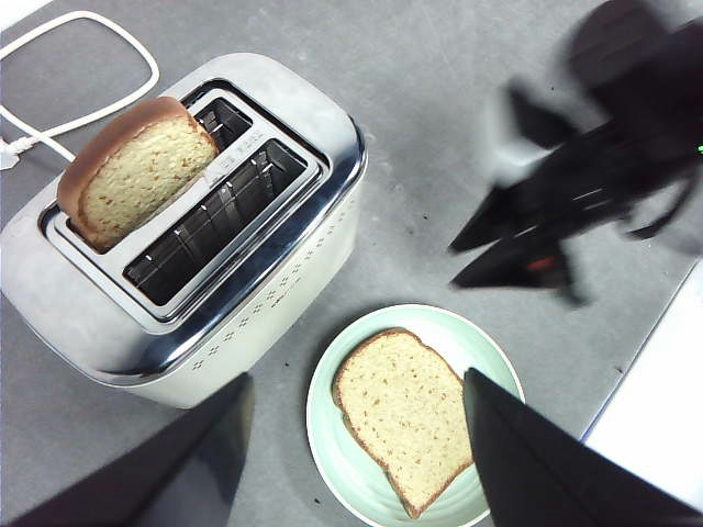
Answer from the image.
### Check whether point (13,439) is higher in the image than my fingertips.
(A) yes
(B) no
B

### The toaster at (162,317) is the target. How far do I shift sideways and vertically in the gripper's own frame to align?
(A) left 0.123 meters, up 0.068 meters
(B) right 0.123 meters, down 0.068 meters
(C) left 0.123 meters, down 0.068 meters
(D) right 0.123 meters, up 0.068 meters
C

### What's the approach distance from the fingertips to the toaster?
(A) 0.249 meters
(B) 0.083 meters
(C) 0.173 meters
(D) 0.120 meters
C

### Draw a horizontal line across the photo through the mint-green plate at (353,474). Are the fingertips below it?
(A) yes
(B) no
B

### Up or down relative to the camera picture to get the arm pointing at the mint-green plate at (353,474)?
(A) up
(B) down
B

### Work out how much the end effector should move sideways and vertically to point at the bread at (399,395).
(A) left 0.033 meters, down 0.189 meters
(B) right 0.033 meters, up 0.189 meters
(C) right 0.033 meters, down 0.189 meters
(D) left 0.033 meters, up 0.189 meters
C

